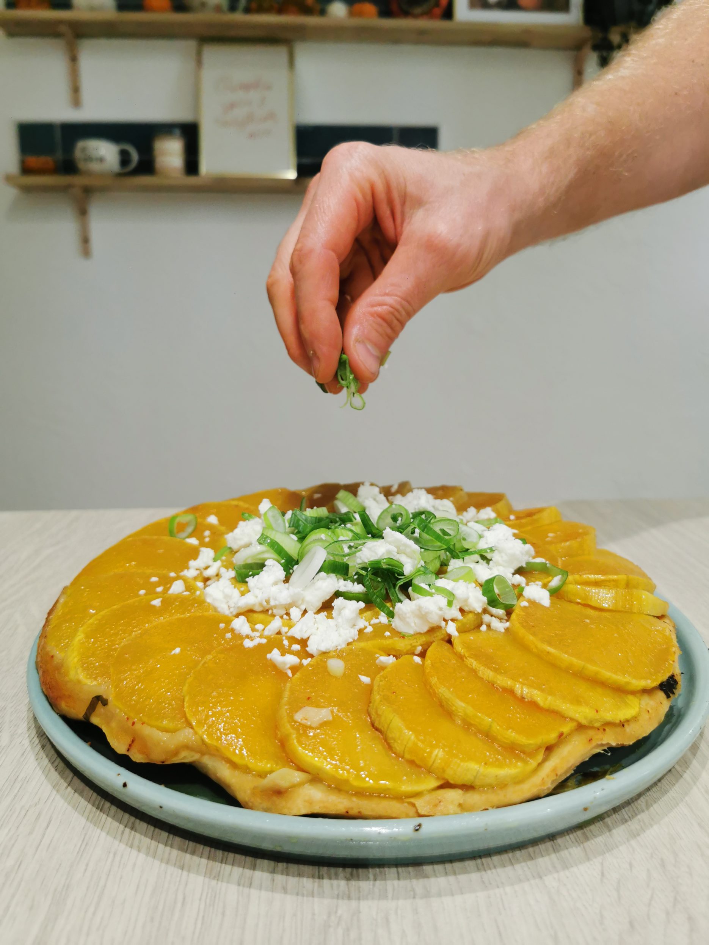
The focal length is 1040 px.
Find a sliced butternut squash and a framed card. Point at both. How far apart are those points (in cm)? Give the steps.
Sliced butternut squash: at (541, 679), depth ≈ 48.1 cm
Framed card: at (246, 110), depth ≈ 137.9 cm
Difference in the image plane ≈ 62.3 cm
Depth difference = 137.9 - 48.1 = 89.8 cm
Distance = √(difference in the image plane² + depth difference²) = √(62.3² + 89.8²) = 109.3 cm
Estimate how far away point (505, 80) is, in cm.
145.9
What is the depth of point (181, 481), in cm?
161.2
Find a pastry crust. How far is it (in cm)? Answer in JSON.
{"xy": [320, 792], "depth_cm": 43.4}
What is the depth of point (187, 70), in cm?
140.3
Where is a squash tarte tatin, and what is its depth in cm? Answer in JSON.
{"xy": [363, 648], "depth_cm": 51.0}
